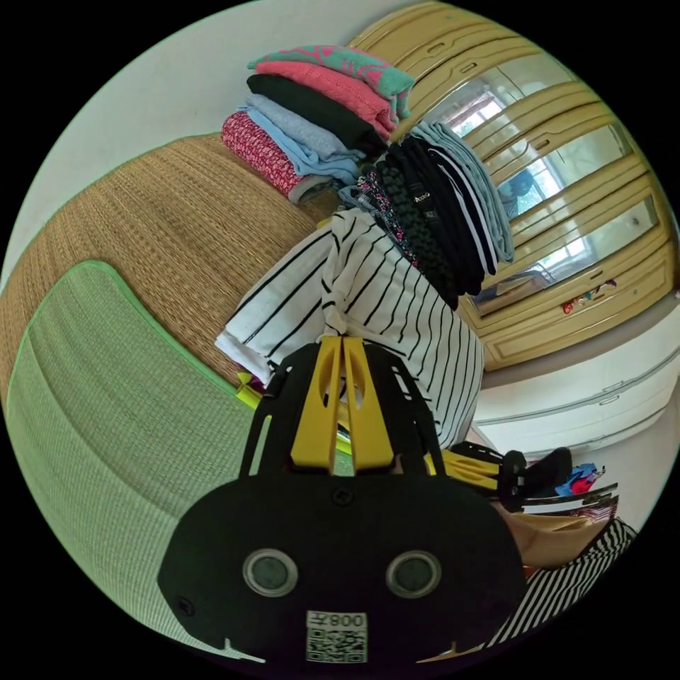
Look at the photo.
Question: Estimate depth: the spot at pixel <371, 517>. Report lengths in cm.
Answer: 4.2 cm

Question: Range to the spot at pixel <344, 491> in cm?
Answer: 4.9 cm

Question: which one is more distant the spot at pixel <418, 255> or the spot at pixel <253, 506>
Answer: the spot at pixel <418, 255>

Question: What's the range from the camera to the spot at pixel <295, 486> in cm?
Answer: 4.9 cm

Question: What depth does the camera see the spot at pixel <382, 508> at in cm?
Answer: 4.4 cm

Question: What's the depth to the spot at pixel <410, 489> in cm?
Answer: 4.8 cm

